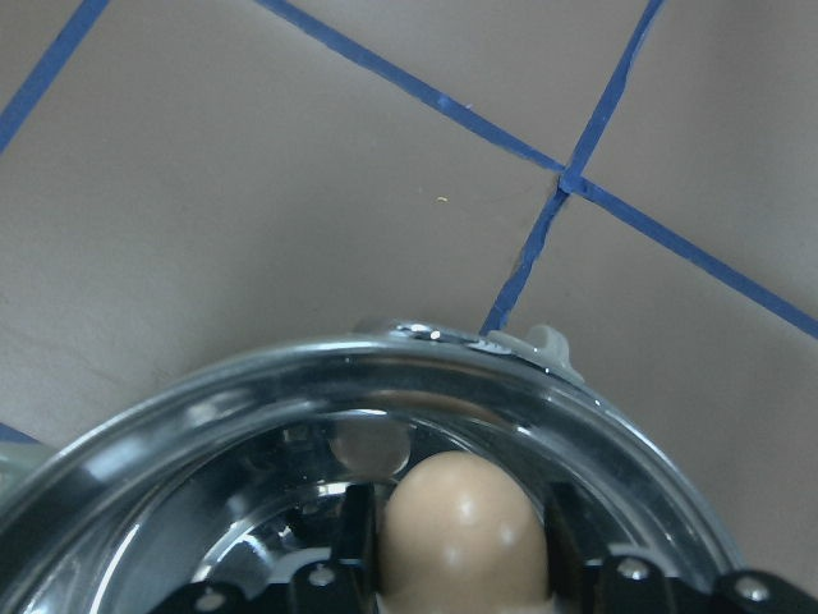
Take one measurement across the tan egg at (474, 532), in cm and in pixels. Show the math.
Real size ≈ 4.1 cm
Opposite edges: (380, 532), (543, 532)
Size in the image = 543 - 380 = 163 px
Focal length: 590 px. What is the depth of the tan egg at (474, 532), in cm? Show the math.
Distance from the camera = focal length · real size / size in the image = 590 · 4.1 / 163 = 14.8 cm
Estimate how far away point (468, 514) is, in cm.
14.0
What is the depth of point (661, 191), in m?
0.320
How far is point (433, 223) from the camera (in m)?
0.293
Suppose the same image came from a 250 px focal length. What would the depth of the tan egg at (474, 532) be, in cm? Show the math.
Distance from the camera = focal length · real size / size in the image = 250 · 4.1 / 163 = 6.3 cm
